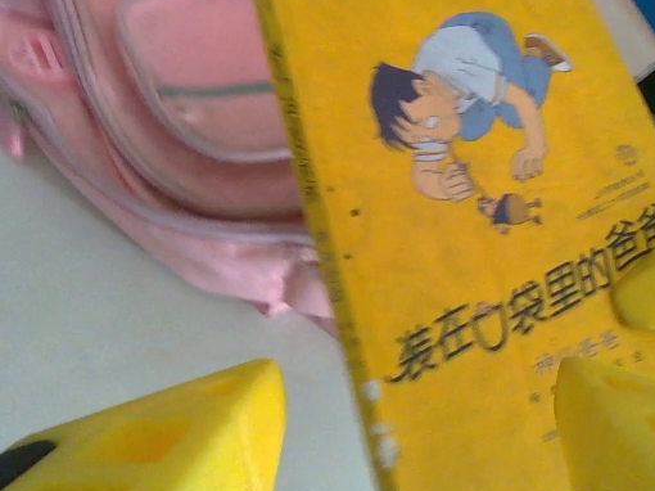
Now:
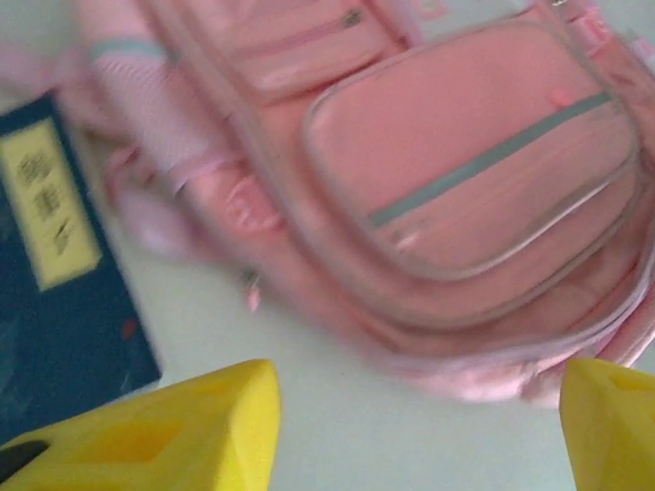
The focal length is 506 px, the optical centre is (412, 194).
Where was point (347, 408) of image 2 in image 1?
hidden
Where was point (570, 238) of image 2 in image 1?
hidden
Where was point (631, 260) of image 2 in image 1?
hidden
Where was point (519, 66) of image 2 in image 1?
hidden
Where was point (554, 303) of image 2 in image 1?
hidden
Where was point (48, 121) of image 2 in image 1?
out of view
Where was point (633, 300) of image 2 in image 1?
hidden
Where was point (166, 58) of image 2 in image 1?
out of view
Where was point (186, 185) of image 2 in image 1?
out of view
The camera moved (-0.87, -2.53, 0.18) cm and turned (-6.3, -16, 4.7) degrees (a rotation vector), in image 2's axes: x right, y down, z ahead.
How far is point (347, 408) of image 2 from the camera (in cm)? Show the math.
Same point in image 1: hidden, so can't triangulate
Depth by eye: about 30.8 cm
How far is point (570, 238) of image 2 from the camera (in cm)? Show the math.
Same point in image 1: hidden, so can't triangulate
Depth by eye: about 32.0 cm
